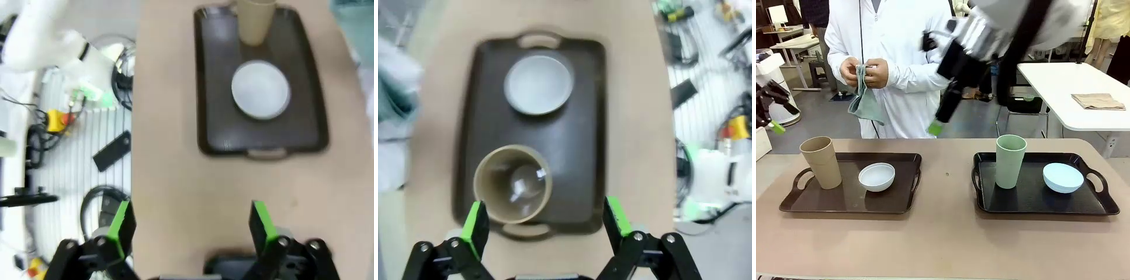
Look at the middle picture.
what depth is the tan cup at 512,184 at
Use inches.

~15.2 inches

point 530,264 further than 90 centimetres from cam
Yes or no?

No

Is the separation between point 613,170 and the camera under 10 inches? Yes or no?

No

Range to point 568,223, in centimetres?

~38.1 centimetres

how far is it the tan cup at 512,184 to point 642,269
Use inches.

~12.9 inches

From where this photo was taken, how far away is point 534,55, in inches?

~17.1 inches

